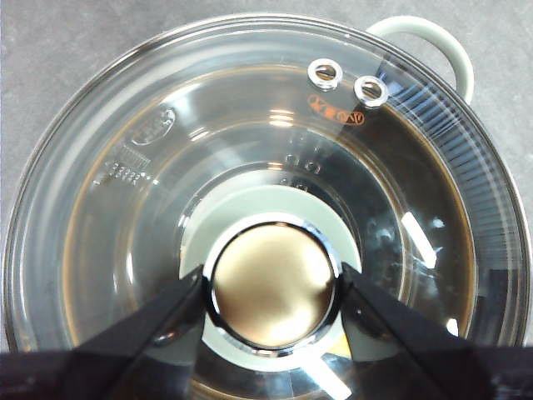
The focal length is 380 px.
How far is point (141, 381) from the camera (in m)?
0.076
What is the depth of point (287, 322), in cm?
11.2
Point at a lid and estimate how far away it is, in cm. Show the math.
Pixel: (101, 220)
Edge pixels: (23, 184), (509, 177)
Apparent size = √((509 − 23)² + (184 − 177)²) = 486 px
Real size ≈ 19.7 cm
Depth = focal length × real size / apparent size = 380 × 19.7 / 486 = 15.4 cm
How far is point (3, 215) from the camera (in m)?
0.311
